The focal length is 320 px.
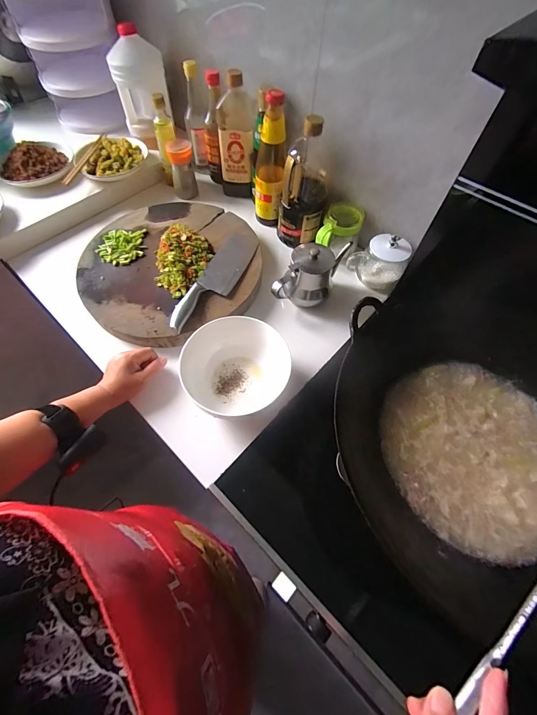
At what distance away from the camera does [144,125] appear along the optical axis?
31.70 inches

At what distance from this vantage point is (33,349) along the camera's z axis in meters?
0.861

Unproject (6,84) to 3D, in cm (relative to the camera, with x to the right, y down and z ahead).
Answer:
(-77.6, -80.8, 86.5)

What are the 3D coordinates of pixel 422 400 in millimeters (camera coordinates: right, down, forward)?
(223, 59, 485)

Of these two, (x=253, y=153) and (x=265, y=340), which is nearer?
(x=265, y=340)

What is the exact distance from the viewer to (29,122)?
0.867m

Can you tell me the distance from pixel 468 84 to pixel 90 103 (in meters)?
0.933

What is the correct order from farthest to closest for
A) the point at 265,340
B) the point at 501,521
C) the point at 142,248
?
the point at 142,248 > the point at 265,340 > the point at 501,521

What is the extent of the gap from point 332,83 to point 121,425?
1.320 meters

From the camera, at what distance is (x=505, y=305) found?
515 mm

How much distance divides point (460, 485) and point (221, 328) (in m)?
0.408

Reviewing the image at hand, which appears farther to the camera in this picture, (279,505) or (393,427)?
(279,505)

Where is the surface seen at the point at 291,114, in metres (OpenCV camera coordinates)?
(0.050, -0.558, 0.697)

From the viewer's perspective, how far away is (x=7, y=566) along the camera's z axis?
21.3 centimetres

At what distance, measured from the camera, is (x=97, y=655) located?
216 millimetres

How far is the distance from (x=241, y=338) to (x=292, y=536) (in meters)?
0.454

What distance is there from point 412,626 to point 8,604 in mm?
607

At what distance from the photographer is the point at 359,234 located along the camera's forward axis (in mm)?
744

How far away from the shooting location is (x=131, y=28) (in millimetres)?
661

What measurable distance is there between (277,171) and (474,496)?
27.53 inches

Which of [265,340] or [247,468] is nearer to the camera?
[265,340]

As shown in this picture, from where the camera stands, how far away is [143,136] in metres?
0.823

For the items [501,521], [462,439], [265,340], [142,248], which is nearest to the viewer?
[501,521]
